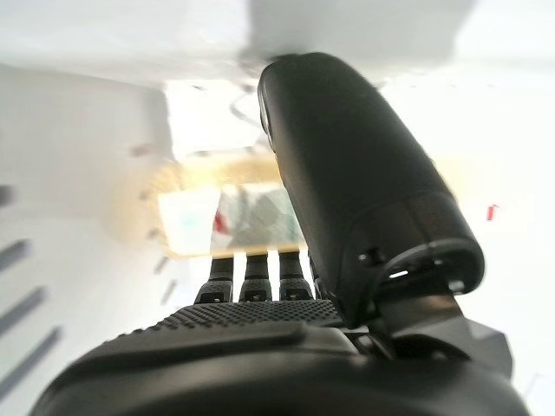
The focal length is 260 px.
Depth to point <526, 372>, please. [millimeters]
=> Relative to the camera, point <526, 372> sits at a depth of 249 millimetres.
